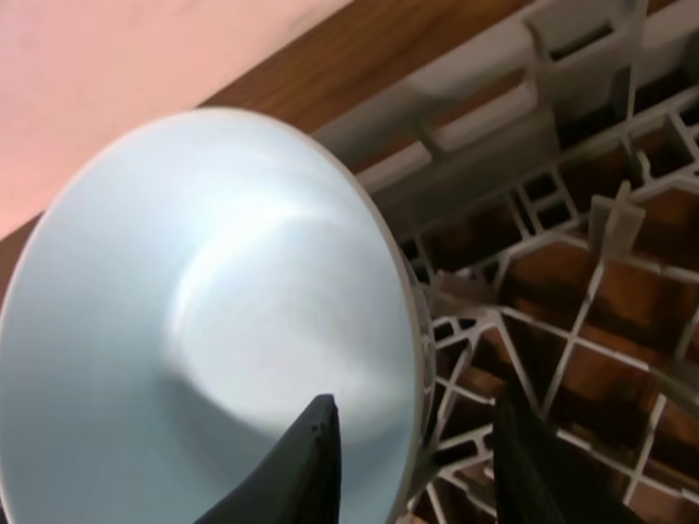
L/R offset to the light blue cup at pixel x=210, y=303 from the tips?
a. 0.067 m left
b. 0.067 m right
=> a
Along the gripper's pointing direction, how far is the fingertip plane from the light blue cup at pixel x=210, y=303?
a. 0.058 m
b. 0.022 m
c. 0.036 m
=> a
